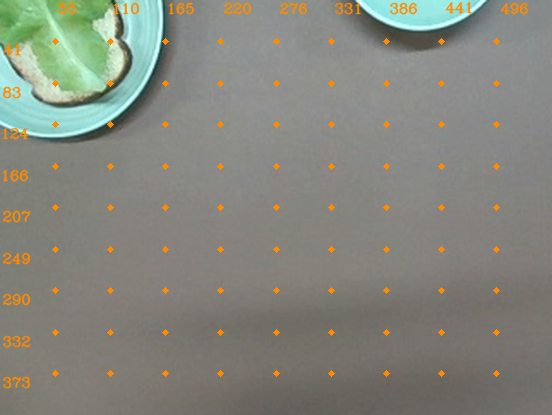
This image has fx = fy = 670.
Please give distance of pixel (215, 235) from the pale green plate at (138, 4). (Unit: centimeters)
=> About 20.5 cm.
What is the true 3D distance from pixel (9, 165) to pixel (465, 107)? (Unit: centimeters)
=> Roughly 40.7 cm.
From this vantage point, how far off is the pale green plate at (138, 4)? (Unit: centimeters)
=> It's 58.9 cm away.
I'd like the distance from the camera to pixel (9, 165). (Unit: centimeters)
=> 62.2 cm from the camera.
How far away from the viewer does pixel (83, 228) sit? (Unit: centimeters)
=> That's 62.0 cm.
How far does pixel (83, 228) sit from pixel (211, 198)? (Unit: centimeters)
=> Approximately 12.2 cm.
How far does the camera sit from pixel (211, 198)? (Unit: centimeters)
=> Estimated at 60.4 cm.
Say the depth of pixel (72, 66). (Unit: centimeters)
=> Roughly 55.7 cm from the viewpoint.
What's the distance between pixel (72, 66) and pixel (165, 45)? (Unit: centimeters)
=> approx 8.3 cm
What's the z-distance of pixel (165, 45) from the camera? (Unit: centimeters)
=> 59.8 cm, roughly.
